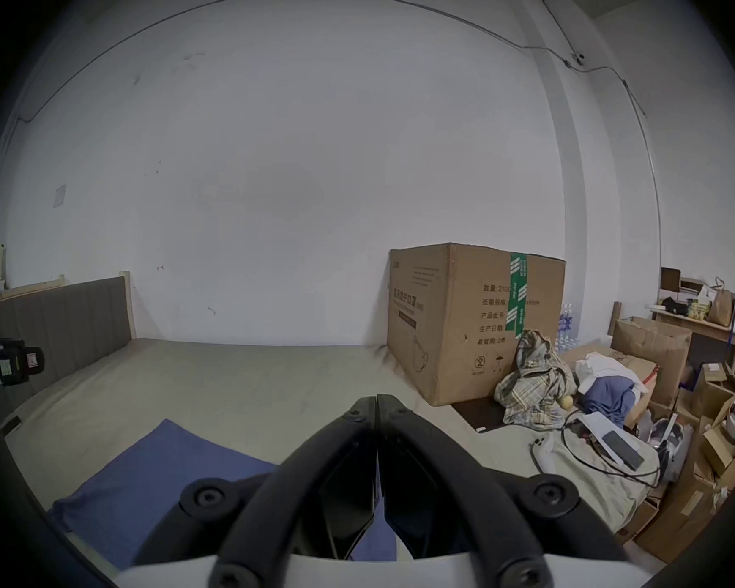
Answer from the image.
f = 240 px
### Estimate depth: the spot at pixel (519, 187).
130.1cm.

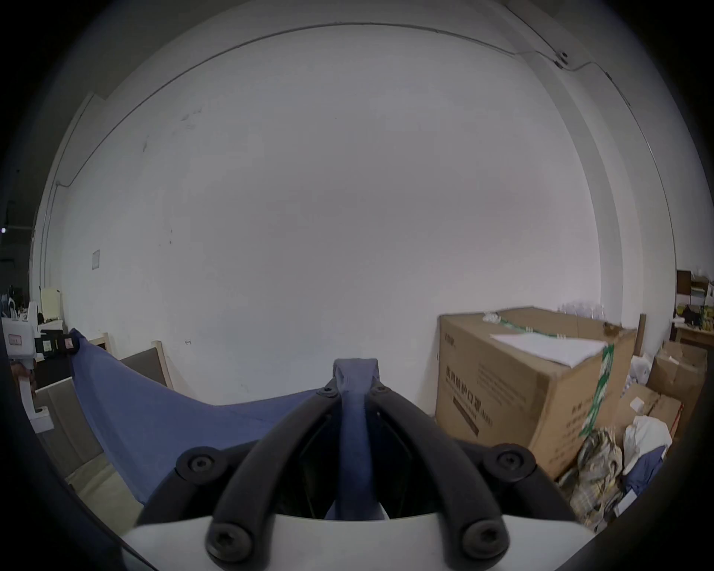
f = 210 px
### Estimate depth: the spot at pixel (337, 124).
81.7cm.

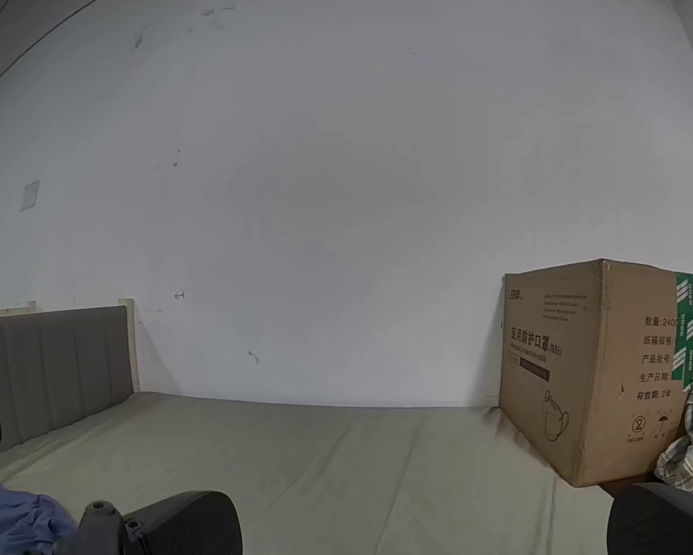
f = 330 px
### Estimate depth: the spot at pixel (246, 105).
129.5cm.

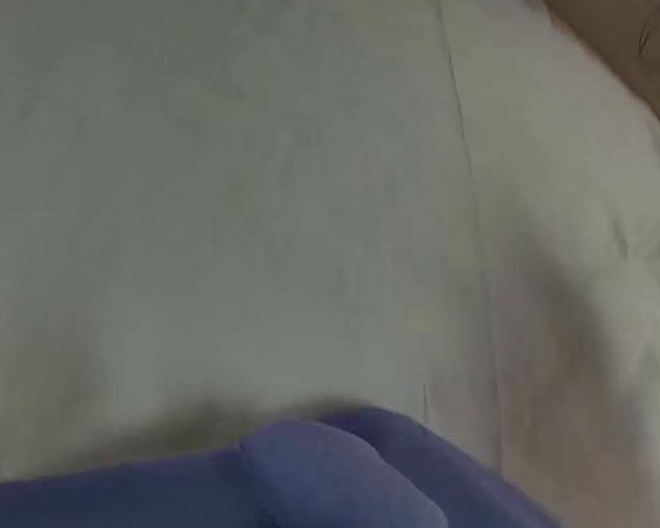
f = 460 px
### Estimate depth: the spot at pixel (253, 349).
20.1cm.

